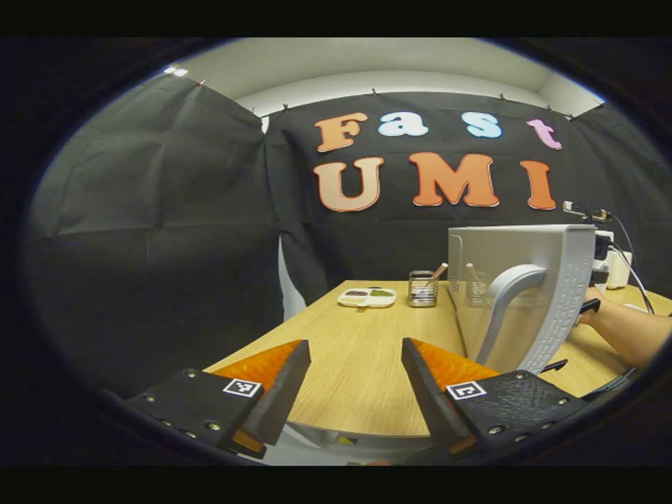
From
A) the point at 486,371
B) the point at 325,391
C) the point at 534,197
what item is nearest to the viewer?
the point at 486,371

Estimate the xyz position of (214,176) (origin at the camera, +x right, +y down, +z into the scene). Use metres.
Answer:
(-0.542, -0.376, 0.833)

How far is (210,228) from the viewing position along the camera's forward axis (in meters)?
0.808

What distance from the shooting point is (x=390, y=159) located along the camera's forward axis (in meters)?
0.885

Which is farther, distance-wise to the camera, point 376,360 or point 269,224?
point 269,224

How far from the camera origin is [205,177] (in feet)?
2.592

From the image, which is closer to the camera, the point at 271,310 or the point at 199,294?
the point at 199,294

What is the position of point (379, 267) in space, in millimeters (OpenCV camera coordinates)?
(202, 83, 1019)

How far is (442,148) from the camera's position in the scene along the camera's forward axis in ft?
2.595

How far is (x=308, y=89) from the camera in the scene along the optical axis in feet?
3.558

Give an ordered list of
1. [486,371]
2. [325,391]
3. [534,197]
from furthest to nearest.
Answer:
[534,197] > [325,391] > [486,371]

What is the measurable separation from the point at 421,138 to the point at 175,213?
1074mm

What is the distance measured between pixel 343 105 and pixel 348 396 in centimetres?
130.5

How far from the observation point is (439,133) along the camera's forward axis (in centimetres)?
79.0

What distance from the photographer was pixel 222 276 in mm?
841

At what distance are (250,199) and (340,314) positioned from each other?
0.780 meters

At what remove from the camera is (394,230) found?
3.096 ft

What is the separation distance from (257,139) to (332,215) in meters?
0.687

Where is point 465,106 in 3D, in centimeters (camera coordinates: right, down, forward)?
(60.1, -81.2, 71.7)

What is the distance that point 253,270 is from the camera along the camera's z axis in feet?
3.255

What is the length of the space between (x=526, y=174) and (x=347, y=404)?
112.2 centimetres

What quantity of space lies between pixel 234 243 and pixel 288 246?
0.291m

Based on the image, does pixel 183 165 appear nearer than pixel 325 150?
Yes
